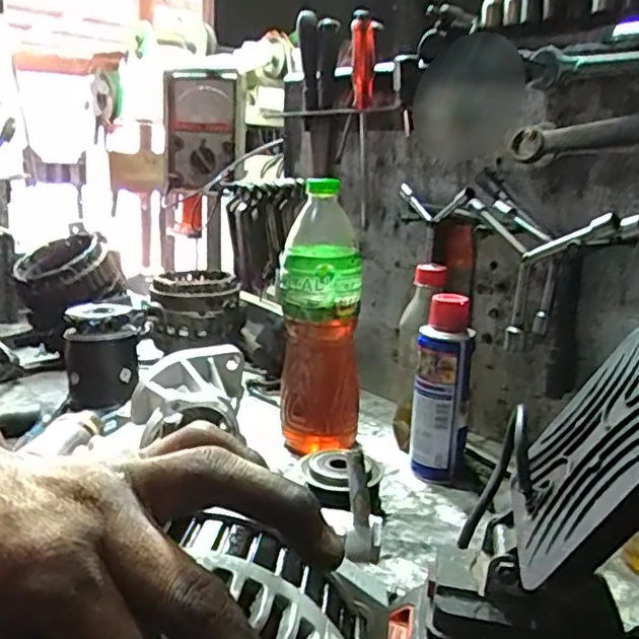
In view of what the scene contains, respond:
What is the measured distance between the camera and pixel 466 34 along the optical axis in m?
0.61

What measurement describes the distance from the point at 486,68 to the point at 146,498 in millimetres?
540

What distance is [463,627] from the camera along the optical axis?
0.29 metres

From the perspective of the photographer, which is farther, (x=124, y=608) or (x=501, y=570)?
(x=501, y=570)

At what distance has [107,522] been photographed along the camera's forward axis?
202 mm

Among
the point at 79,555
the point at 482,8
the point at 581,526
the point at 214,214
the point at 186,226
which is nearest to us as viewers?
the point at 79,555

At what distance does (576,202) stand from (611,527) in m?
0.41

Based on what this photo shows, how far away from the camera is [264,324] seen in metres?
1.01

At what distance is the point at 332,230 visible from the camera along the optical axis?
0.65 metres

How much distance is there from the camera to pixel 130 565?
0.641 ft

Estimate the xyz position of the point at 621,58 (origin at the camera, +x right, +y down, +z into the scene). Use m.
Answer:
(0.245, -0.212, 0.519)

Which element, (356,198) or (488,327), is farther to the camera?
(356,198)

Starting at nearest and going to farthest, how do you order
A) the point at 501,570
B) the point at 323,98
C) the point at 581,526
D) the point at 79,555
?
1. the point at 79,555
2. the point at 581,526
3. the point at 501,570
4. the point at 323,98

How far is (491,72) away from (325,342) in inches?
11.82

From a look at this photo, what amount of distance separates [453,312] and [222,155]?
0.50 m

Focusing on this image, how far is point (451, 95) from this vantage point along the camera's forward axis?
0.65 metres

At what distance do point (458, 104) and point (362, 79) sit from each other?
12.9cm

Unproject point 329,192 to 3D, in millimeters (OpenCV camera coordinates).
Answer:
(9, -116, 585)

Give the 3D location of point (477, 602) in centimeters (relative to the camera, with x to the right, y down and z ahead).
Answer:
(7.2, 12.9, 29.0)

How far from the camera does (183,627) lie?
0.19 meters

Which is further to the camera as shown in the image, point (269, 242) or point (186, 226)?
point (186, 226)

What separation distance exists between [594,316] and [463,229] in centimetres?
16.3

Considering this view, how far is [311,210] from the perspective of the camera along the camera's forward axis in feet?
2.12
